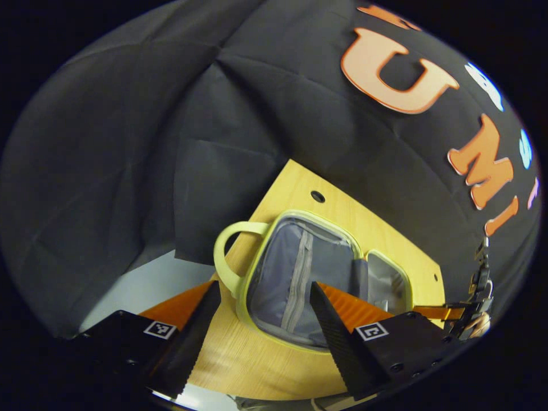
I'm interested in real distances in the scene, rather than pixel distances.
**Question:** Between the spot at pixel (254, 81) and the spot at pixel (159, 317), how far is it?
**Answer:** around 60.2 cm

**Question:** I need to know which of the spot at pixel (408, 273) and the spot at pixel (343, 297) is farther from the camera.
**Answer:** the spot at pixel (408, 273)

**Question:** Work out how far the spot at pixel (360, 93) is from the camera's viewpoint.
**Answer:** around 40.3 cm

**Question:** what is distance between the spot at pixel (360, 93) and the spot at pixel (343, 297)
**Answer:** around 57.9 cm

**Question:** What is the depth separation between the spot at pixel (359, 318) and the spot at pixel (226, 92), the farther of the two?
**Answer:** around 38.3 cm

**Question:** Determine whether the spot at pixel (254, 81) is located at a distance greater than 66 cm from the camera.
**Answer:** no

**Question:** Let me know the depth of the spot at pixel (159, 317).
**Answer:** around 7.0 cm

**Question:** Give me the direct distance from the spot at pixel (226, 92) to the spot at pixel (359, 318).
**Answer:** around 64.8 cm

